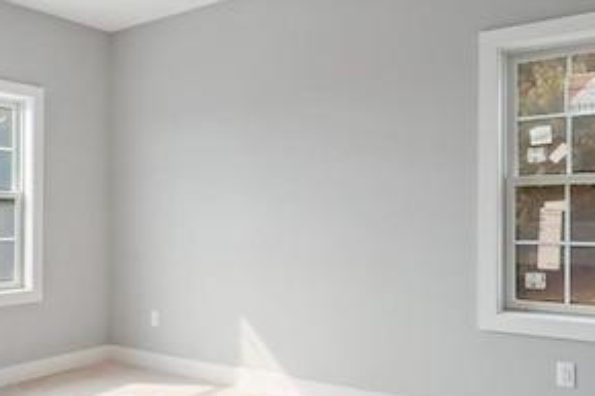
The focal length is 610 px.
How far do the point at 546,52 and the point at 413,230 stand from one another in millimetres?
1222

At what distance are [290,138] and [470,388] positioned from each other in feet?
6.55

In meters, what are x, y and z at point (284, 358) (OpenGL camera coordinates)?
(-0.11, -1.14, -4.31)

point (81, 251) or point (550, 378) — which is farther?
point (81, 251)

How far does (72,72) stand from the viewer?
5.02m

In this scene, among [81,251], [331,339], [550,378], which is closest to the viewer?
[550,378]

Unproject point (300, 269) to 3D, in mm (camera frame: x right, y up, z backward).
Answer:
(8, -508, -4282)

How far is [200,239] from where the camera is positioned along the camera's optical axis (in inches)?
188

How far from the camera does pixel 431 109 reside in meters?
3.83

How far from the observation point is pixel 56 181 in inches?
191

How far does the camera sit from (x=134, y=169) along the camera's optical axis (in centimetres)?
518

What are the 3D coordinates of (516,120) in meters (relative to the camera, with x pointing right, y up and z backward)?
(1.23, 0.43, -3.71)

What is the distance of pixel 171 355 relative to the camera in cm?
485

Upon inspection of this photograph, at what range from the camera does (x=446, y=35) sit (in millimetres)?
3813

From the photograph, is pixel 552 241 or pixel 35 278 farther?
pixel 35 278

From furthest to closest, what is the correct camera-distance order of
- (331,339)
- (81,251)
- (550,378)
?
(81,251) → (331,339) → (550,378)

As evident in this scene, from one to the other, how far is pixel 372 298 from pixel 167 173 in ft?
6.68

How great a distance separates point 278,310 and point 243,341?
1.32 ft

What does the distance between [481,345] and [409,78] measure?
1.64 metres

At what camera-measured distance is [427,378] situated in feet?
12.3

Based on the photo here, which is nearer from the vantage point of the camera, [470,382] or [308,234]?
[470,382]

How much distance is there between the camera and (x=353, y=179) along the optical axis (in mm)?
4077

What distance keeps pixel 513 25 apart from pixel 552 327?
1.66 meters
